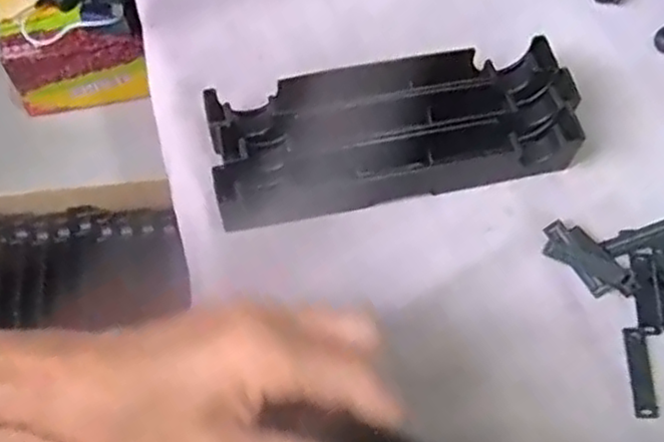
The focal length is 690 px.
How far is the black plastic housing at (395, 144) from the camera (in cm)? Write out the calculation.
Opposite edges: (215, 166), (577, 108)
True size ~ 20.5 cm
Size in the image = sqrt((577 - 215)**2 + (166 - 108)**2) = 367 px
Depth = focal length * true size / size in the image = 690 * 20.5 / 367 = 38.5 cm
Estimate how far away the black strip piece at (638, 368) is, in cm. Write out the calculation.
Opposite edges: (635, 328), (646, 418)
True size ~ 4.5 cm
Size in the image = sqrt((646 - 635)**2 + (418 - 328)**2) = 91 px
Depth = focal length * true size / size in the image = 690 * 4.5 / 91 = 34.1 cm
